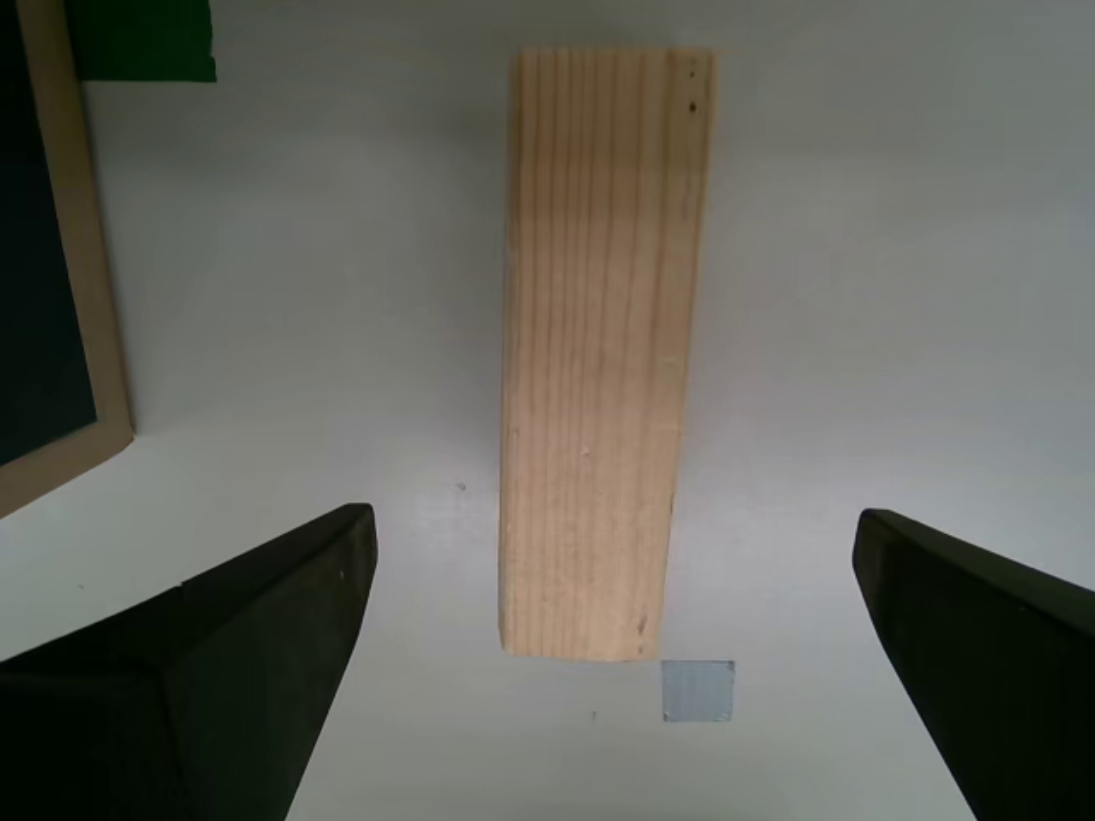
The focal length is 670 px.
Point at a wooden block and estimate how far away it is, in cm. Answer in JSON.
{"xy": [609, 141], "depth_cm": 11.7}
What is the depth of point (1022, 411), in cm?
18.9
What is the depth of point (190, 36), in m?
0.170
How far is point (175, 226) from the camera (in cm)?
18.6
